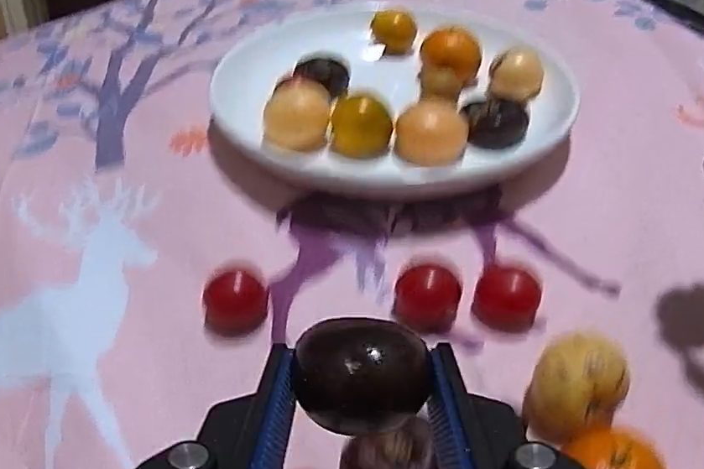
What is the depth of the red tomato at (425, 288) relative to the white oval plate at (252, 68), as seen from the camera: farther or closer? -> closer
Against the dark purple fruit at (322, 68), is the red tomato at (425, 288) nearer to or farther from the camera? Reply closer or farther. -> closer
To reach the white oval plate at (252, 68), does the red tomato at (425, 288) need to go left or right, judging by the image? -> left
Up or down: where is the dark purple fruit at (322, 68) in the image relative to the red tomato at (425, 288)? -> up
